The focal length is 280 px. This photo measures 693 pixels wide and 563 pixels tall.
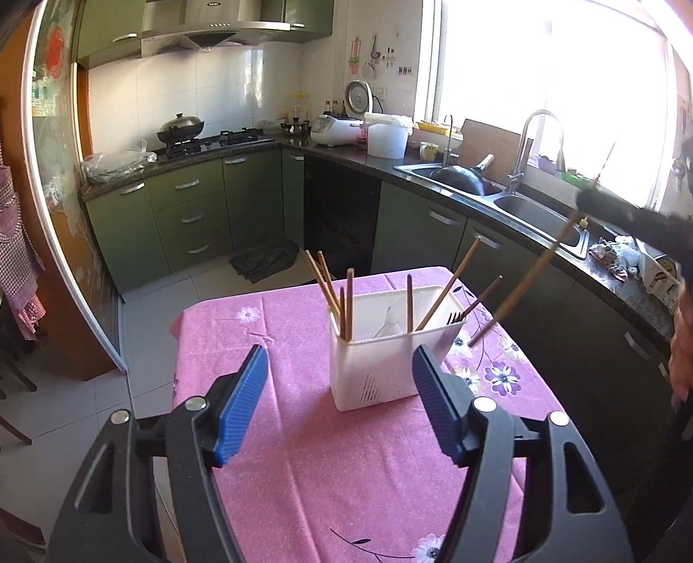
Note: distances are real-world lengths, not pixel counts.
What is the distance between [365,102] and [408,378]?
1552mm

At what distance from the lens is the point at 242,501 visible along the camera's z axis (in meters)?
0.23

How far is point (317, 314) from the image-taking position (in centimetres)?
48.8

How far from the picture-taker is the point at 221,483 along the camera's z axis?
23.8 centimetres

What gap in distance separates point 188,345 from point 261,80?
7.057ft

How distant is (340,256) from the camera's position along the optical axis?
1521 mm

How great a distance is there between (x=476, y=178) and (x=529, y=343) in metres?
0.68

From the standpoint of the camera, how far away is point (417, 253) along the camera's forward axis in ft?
3.44

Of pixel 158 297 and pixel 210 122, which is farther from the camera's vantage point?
pixel 210 122

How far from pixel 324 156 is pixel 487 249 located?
2.951 feet

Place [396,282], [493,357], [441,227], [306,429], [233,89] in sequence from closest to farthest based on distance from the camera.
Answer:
[306,429], [493,357], [396,282], [441,227], [233,89]

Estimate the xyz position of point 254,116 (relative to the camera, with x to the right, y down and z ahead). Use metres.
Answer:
(-0.723, -1.309, 1.803)

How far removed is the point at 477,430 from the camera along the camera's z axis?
70 millimetres

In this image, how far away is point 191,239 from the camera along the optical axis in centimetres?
153.2

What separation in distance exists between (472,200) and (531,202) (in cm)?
38.9

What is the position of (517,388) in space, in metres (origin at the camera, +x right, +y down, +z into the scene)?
(0.289, 0.178, 0.371)

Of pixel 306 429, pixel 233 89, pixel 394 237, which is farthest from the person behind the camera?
pixel 233 89

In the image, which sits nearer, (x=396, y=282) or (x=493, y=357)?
(x=493, y=357)

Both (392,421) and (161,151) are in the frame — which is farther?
(161,151)

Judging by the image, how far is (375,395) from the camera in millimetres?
326

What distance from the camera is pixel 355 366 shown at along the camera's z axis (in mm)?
266

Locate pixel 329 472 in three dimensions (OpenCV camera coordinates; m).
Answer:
(-0.019, 0.229, 0.271)

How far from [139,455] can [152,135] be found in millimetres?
2134
